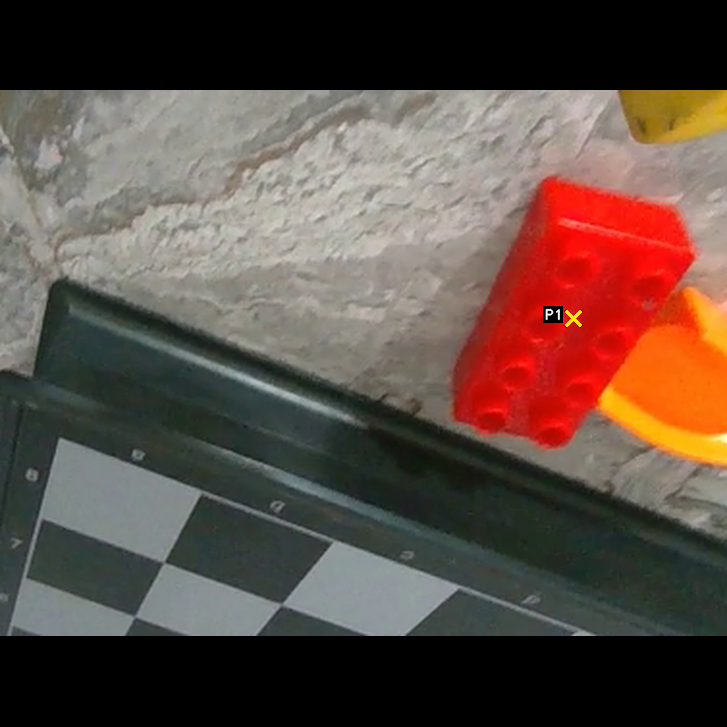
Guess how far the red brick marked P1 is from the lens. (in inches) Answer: 7 inches
